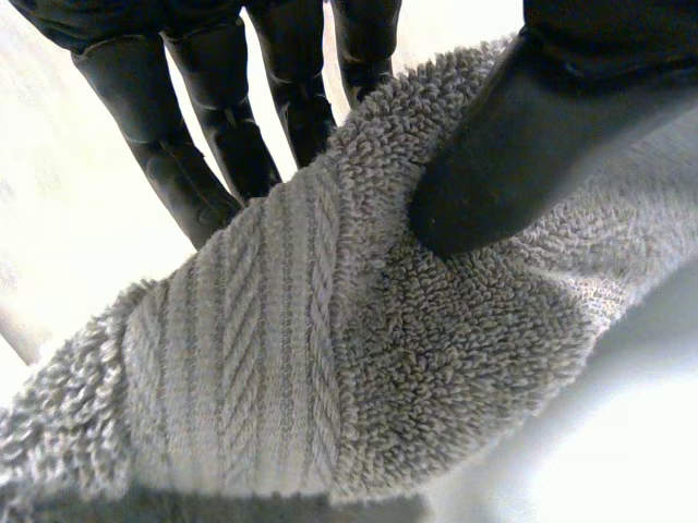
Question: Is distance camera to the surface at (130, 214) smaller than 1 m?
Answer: Yes

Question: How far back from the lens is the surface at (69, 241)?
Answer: 59.1 cm

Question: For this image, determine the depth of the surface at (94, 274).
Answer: 60.8 cm

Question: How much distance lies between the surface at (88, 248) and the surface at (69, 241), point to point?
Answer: 2.6 cm

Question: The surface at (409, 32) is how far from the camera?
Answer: 64.2 cm

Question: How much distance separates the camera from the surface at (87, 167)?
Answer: 57.9 cm

